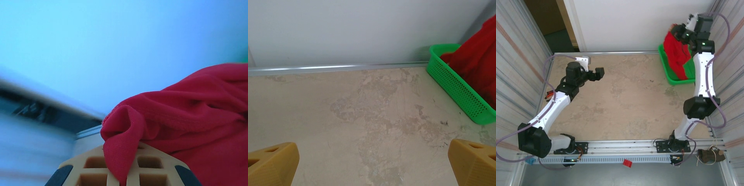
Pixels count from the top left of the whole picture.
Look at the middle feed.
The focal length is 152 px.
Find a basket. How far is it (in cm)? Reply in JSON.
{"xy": [457, 93], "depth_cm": 54.0}
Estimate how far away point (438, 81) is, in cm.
60.5
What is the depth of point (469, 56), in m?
0.527
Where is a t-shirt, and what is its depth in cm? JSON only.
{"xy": [480, 58], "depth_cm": 50.6}
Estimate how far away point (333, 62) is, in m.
0.610
